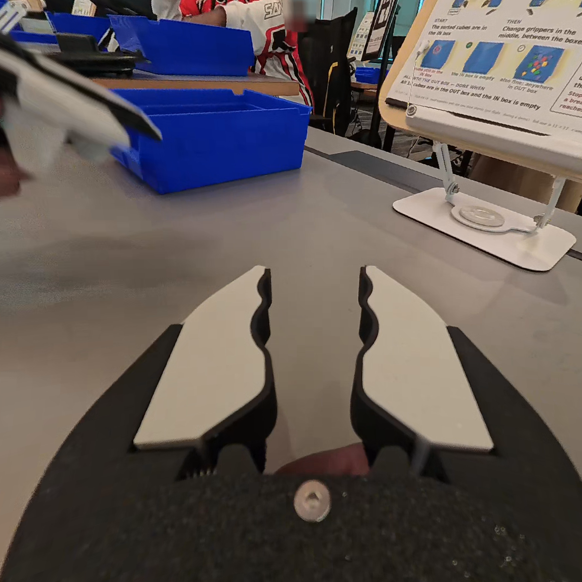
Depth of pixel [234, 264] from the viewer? 322 mm
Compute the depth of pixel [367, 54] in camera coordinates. 1147 mm
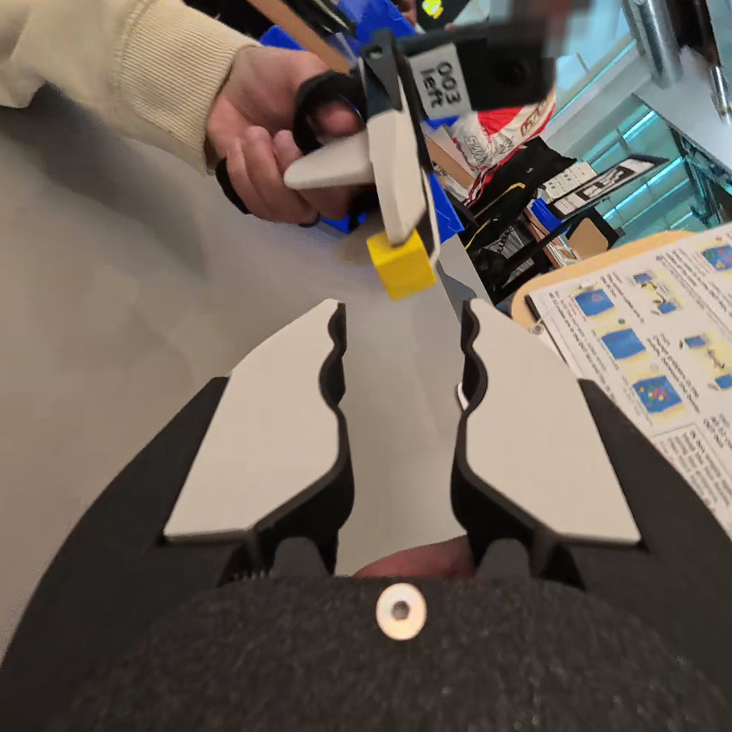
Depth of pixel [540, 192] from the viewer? 2656 mm
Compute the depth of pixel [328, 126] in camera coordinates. 177 mm
